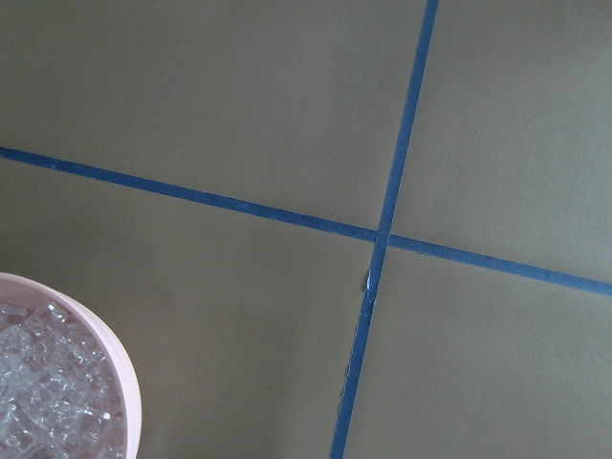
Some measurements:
Straight-line distance, the spot at (99, 128) to the spot at (373, 86)?
1) 24 cm 2) 110 cm 3) 235 cm 4) 52 cm
1) 24 cm
What depth does the camera see the spot at (76, 208) at?
1) 38 cm 2) 15 cm 3) 24 cm 4) 10 cm
1) 38 cm
camera to the spot at (99, 128) distance pls
1) 77 cm 2) 152 cm 3) 39 cm
3) 39 cm
Give me the range from the camera to the spot at (23, 14).
1) 23 cm 2) 41 cm
2) 41 cm
Need depth of the spot at (92, 399) from the camera.
1) 16 cm 2) 8 cm 3) 59 cm 4) 31 cm
4) 31 cm
Estimate how far from the lens the spot at (373, 86) is.
1) 118 cm 2) 23 cm 3) 68 cm 4) 39 cm
4) 39 cm
camera to the spot at (438, 315) distance pls
1) 72 cm 2) 36 cm 3) 26 cm 4) 51 cm
2) 36 cm
